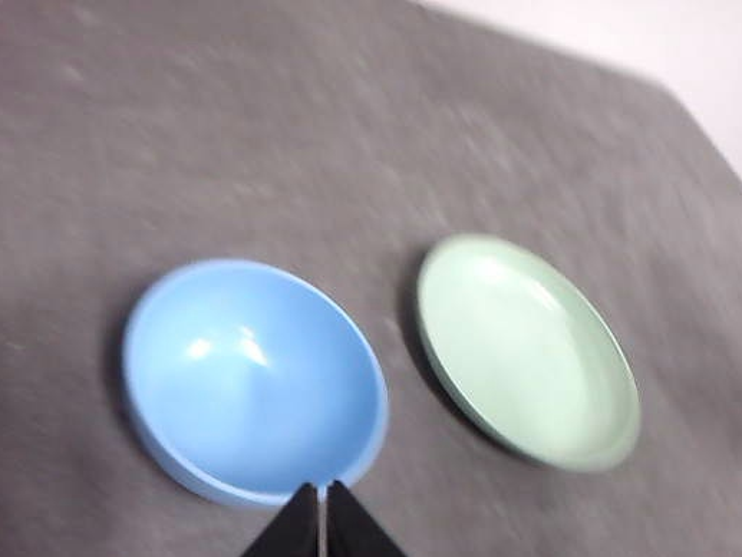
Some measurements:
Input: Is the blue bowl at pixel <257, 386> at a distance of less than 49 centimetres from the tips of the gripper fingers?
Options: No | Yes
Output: Yes
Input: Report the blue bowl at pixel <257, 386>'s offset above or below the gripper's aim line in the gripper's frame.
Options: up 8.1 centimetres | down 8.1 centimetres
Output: down 8.1 centimetres
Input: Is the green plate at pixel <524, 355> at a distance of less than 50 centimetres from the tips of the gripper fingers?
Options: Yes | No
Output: Yes
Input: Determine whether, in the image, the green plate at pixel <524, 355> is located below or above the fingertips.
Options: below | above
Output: above
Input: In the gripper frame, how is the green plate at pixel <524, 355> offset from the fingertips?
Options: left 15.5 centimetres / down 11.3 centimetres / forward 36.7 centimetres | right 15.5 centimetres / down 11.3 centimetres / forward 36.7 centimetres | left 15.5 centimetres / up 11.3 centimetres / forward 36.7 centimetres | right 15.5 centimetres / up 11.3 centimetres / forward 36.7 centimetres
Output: right 15.5 centimetres / down 11.3 centimetres / forward 36.7 centimetres
